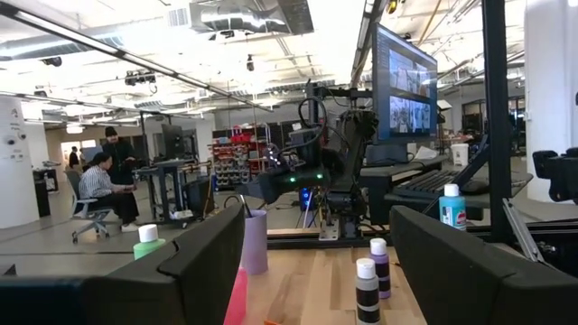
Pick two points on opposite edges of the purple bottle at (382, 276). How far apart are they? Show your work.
Actual span ≈ 10.6 cm
Edges: (375, 238), (387, 298)
Span in the image = sqrt((387 - 375)^2 + (298 - 238)^2) = 61 px
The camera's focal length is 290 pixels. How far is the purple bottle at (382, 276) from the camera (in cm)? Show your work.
Distance from the camera = focal length * actual span / span in the image = 290 * 10.6 / 61 = 50.4 cm
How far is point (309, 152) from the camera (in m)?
0.597
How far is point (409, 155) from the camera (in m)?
1.213
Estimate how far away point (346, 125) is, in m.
0.696
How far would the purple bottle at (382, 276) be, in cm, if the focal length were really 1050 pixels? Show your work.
Distance from the camera = focal length * actual span / span in the image = 1050 * 10.6 / 61 = 182.5 cm
